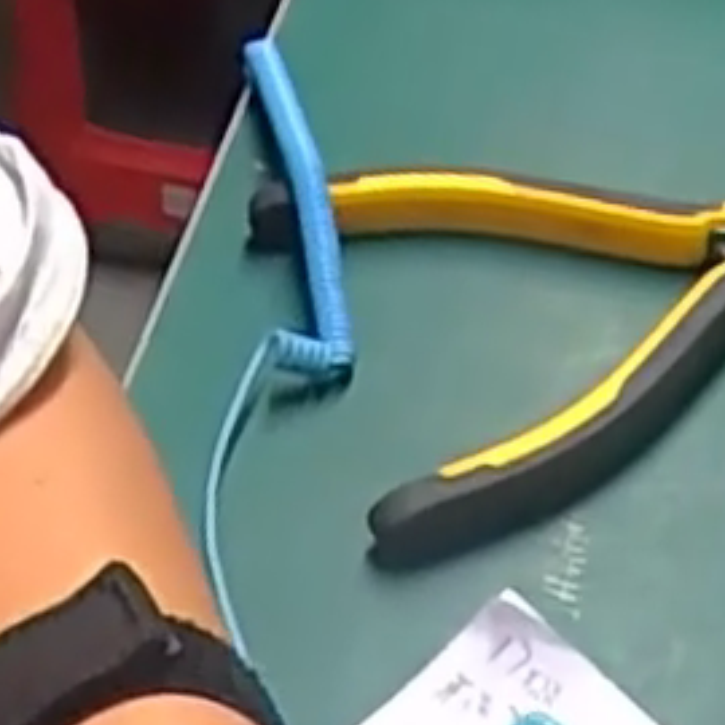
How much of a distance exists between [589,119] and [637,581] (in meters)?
0.38

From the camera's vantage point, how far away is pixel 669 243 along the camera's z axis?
42.2cm

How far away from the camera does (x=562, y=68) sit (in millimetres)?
685

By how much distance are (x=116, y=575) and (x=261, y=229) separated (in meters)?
0.18

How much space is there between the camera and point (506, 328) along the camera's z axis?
423mm

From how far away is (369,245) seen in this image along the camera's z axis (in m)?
0.44

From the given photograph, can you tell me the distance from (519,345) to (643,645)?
0.10m

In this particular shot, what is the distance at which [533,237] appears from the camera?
43.3 cm

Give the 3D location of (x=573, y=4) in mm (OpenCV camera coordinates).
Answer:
(80, -138, 651)

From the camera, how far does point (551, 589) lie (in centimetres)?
36.1

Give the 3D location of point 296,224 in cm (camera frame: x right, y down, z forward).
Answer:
(-1.6, -3.4, 42.0)

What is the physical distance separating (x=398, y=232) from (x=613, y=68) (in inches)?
10.49

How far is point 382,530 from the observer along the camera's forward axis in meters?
0.36

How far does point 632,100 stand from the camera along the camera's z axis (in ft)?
2.27

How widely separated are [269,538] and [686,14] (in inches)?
13.42

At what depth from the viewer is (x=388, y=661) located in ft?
1.20

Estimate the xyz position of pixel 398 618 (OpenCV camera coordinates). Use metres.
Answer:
(0.008, 0.054, 0.368)
